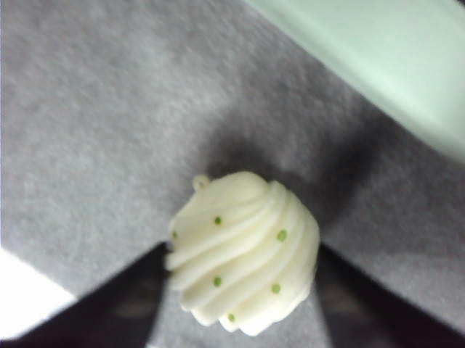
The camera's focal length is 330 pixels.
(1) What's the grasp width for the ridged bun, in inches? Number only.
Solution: 2
